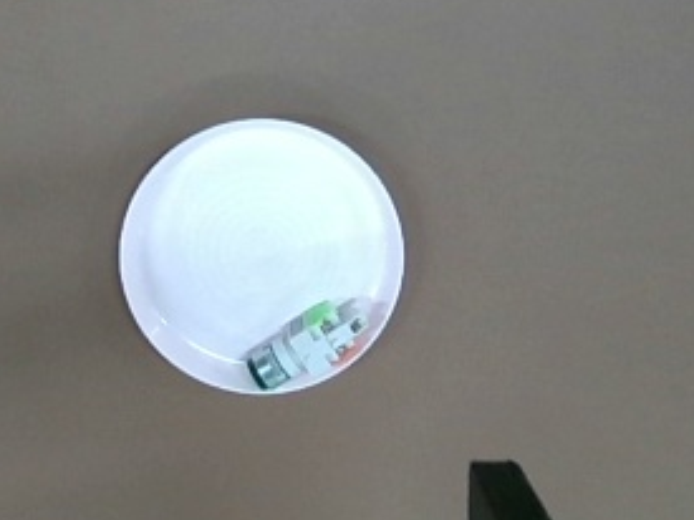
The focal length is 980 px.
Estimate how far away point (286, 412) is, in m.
0.67
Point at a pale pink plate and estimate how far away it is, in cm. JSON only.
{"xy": [228, 228], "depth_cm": 64.3}
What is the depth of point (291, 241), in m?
0.64
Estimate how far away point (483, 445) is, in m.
0.67
